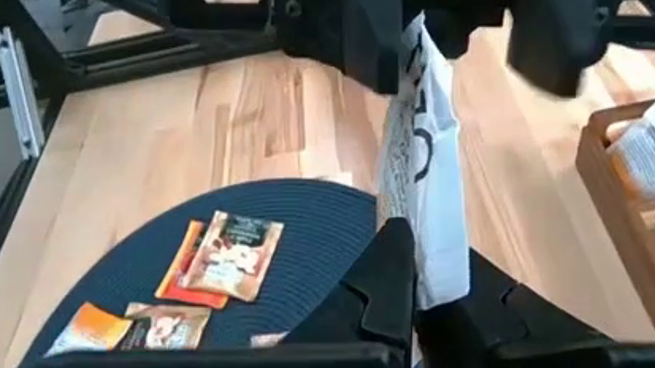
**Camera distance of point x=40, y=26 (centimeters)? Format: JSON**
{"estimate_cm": 64.0}

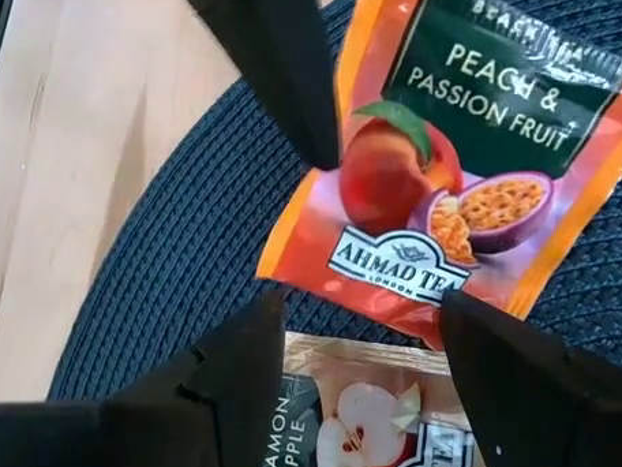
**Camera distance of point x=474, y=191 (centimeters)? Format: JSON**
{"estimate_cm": 9.6}

